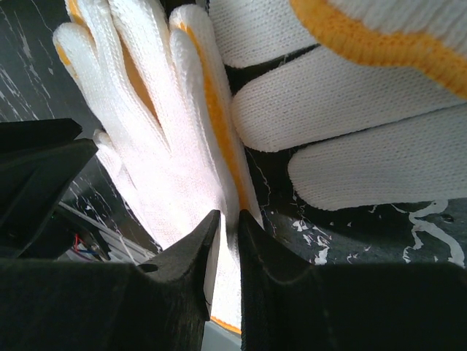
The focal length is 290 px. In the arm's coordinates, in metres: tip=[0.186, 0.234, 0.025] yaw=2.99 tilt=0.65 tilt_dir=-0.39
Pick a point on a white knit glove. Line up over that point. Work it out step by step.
White knit glove: at (319, 96)
Spot straight below the gripper: (229, 216)
Offset right in the image ≈ 0.031 m
Offset up in the image ≈ 0.073 m
Image right, in the arm's axes = (cos(yaw), sin(yaw)) = (cos(2.99), sin(2.99)) = (-0.989, 0.151)
Image up, in the arm's axes = (-sin(yaw), cos(yaw)) = (-0.151, -0.989)
Move = offset right × image right + offset up × image up = 0.031 × (-0.989, 0.151) + 0.073 × (-0.151, -0.989) = (-0.042, -0.068) m
Target = tip + move = (0.186, 0.234) + (-0.042, -0.068) = (0.144, 0.166) m
Distance to move = √((-0.042)² + (-0.068)²) = 0.080 m
Lined up before moving (within 0.02 m)? 0.080 ≥ 0.02, so no
